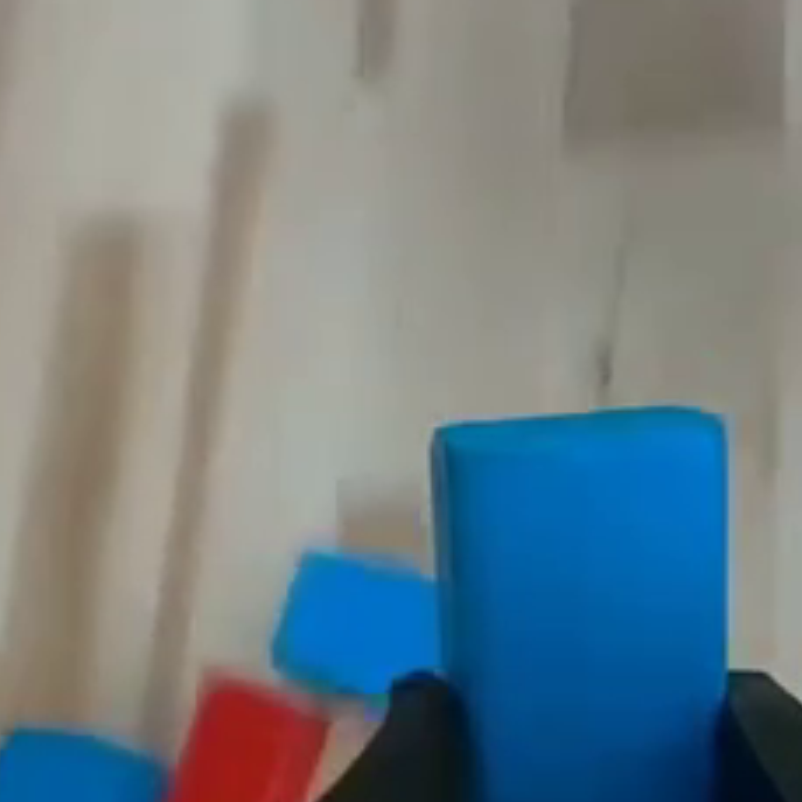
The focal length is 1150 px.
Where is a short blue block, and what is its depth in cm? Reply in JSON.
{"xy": [355, 642], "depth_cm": 21.6}
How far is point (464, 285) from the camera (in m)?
0.24
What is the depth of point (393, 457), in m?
0.24
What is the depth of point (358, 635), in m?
0.22
